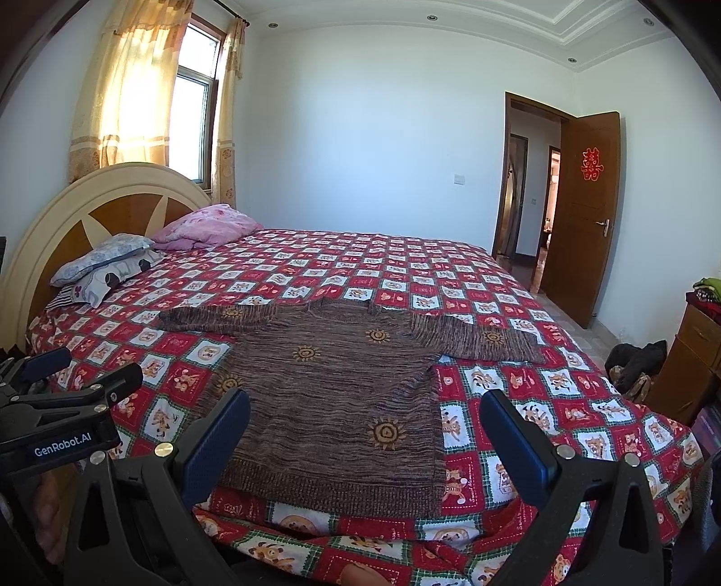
Check which of the spot at (274, 473) and the spot at (338, 441) is farther from the camera.
Looks like the spot at (338, 441).
Tell me how far into the scene the spot at (470, 320) sits, measured from the camera. I need it in centimeters.
68 cm from the camera.
From where this photo was taken, how far away is the spot at (256, 82), in centimeters?
The depth is 191 cm.
